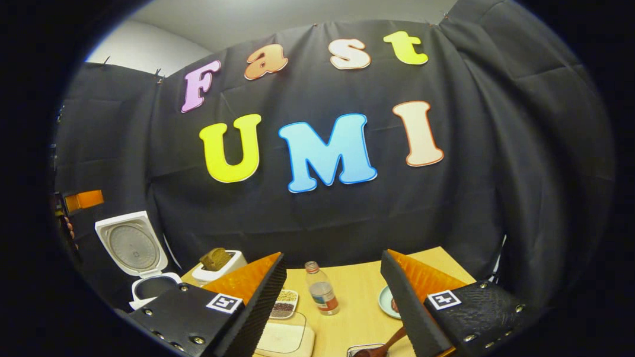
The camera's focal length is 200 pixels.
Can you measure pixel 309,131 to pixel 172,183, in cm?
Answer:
Around 76.8 centimeters
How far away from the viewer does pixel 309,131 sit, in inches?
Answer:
Around 28.6 inches
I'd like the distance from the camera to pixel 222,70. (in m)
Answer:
Around 0.752 meters
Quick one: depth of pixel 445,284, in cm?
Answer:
Around 7.3 centimeters
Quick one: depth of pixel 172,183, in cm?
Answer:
Around 78.2 centimeters
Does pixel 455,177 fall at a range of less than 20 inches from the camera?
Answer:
Nope
